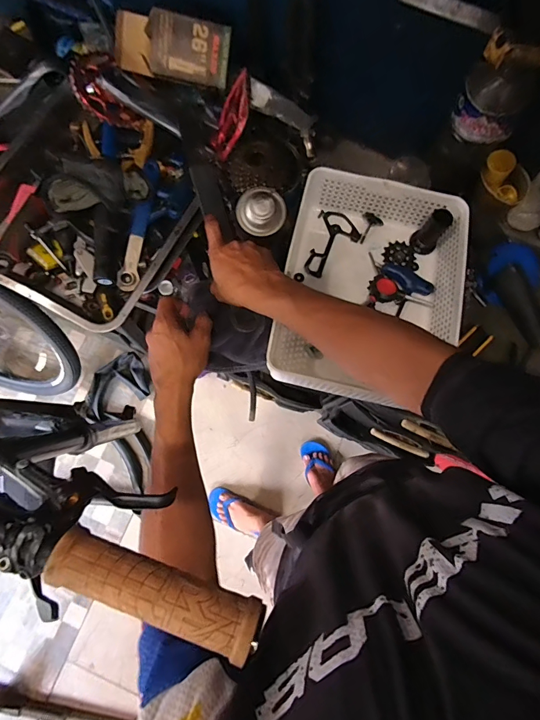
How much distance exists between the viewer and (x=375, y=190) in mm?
594

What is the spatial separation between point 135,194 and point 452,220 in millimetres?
477

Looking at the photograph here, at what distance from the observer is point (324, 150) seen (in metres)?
0.690

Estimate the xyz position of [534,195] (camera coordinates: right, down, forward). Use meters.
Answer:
(0.408, -0.253, 0.593)

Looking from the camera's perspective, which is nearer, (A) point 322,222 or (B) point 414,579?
(B) point 414,579

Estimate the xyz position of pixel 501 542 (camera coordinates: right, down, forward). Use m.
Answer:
(0.138, 0.109, 0.229)

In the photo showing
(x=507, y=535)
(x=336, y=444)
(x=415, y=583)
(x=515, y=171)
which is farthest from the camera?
(x=336, y=444)

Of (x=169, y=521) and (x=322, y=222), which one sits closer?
(x=169, y=521)

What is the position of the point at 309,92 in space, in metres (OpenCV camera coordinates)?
(0.063, -0.425, 0.610)

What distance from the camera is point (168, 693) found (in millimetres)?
280

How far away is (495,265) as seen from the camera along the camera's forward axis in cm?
61.8

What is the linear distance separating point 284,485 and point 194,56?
1263 millimetres

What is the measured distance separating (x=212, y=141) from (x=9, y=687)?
1.777 m

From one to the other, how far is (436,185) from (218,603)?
67.6cm

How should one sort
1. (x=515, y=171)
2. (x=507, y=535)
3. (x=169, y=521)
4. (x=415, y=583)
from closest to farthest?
(x=507, y=535)
(x=415, y=583)
(x=169, y=521)
(x=515, y=171)

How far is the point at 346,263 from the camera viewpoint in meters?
0.627

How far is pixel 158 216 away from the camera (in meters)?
0.588

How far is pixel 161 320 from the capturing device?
0.483 m

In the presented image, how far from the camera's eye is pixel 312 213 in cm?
64.1

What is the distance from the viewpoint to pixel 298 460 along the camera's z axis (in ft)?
4.679

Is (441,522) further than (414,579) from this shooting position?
Yes

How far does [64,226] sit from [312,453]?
3.533ft

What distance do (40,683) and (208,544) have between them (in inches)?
56.19
